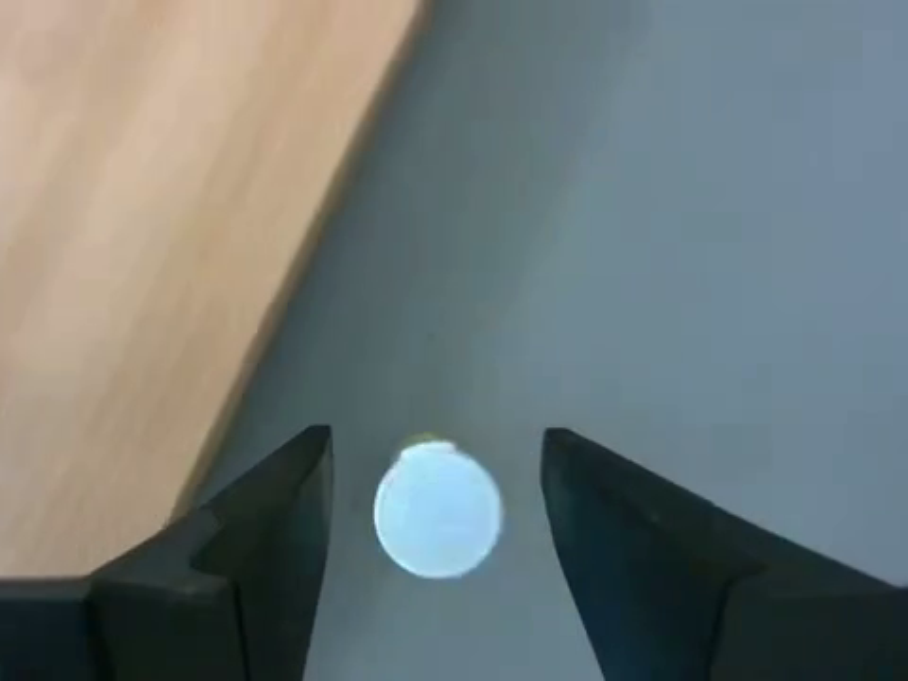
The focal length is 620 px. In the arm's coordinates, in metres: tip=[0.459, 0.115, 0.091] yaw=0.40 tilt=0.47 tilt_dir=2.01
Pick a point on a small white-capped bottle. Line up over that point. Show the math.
Small white-capped bottle: at (437, 511)
Where the gripper would land: (438, 452)
Gap right in the picture ≈ -0.001 m
Gap up in the picture ≈ -0.012 m
Picture right, in the arm's axes = (cos(yaw), sin(yaw)) = (cos(0.40), sin(0.40)) = (0.921, 0.389)
Picture up, in the arm's axes = (-sin(yaw), cos(yaw)) = (-0.389, 0.921)
Move = gap right × picture right + gap up × picture up = -0.001 × (0.921, 0.389) + (-0.012) × (-0.389, 0.921) = (0.004, -0.011) m
Goal = tip + move = (0.459, 0.115) + (0.004, -0.011) = (0.463, 0.104) m
Distance to move = √(0.004² + (-0.011)²) = 0.012 m
Lined up already (within 0.02 m)? 0.012 < 0.02, so yes
